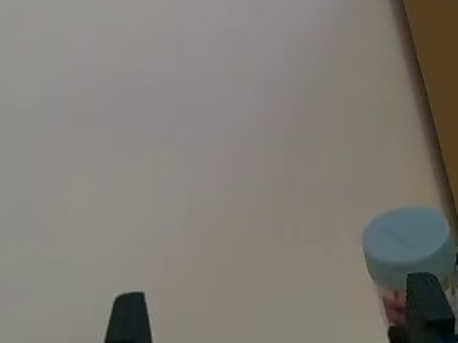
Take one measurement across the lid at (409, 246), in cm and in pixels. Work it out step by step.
True span ≈ 5.0 cm
Edge pixels: (366, 259), (453, 233)
Span in pixels = sqrt((453 - 366)^2 + (259 - 233)^2) = 91 px
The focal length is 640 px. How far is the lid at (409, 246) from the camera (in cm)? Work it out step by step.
Depth = focal length * true span / span in pixels = 640 * 5.0 / 91 = 35.2 cm
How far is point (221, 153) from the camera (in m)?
0.639
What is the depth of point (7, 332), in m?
0.466
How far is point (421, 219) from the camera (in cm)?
37.0
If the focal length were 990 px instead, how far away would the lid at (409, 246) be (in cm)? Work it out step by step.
Depth = focal length * true span / span in pixels = 990 * 5.0 / 91 = 54.4 cm
